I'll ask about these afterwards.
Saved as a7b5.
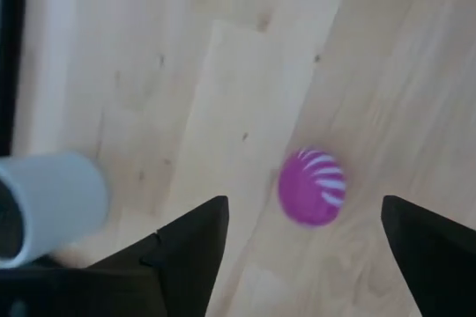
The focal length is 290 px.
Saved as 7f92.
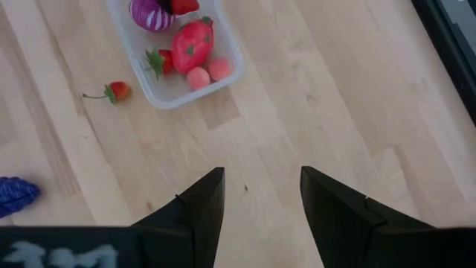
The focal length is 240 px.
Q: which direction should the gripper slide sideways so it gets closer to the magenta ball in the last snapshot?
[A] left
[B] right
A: A
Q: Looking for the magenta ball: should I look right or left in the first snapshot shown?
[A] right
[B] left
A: A
